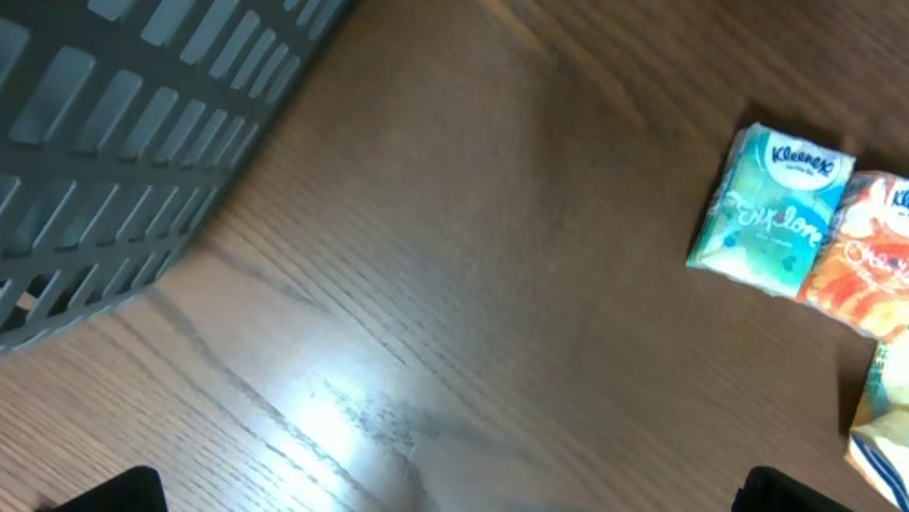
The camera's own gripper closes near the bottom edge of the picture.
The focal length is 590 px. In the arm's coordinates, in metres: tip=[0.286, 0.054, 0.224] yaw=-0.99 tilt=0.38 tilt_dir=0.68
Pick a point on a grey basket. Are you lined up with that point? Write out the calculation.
Grey basket: at (75, 88)
Going straight down, the gripper lands at: (459, 323)
Error right in the image ≈ -0.099 m
Error up in the image ≈ 0.082 m
Image right, in the arm's axes = (cos(yaw), sin(yaw)) = (cos(-0.99), sin(-0.99)) = (0.549, -0.836)
Image up, in the arm's axes = (-sin(yaw), cos(yaw)) = (0.836, 0.549)
Move = error right × image right + error up × image up = -0.099 × (0.549, -0.836) + 0.082 × (0.836, 0.549) = (0.014, 0.128) m
Goal = tip + move = (0.286, 0.054) + (0.014, 0.128) = (0.300, 0.182) m
Distance to move = √(0.014² + 0.128²) = 0.129 m
Lined up (within 0.02 m)? 0.129 ≥ 0.02, so no
